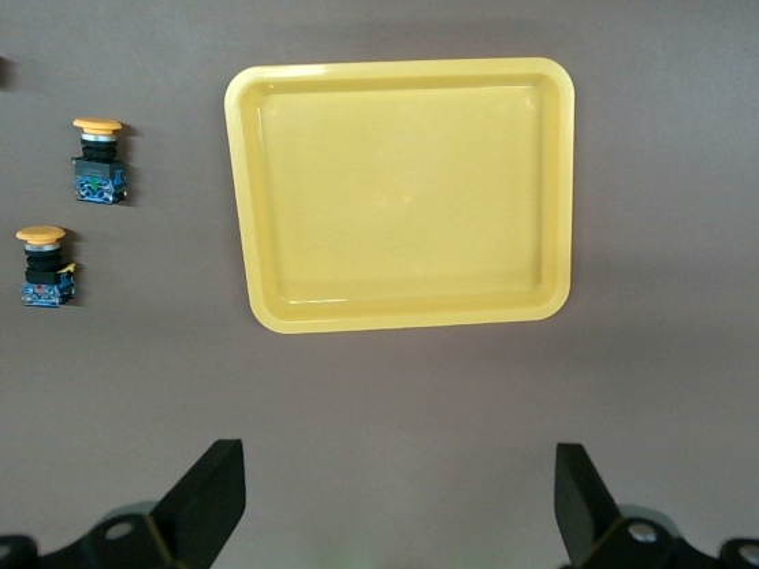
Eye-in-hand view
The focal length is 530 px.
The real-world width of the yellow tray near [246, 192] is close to 0.332 m.
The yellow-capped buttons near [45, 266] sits 0.522 m from the camera.
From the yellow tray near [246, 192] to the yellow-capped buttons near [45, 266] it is 0.218 m.
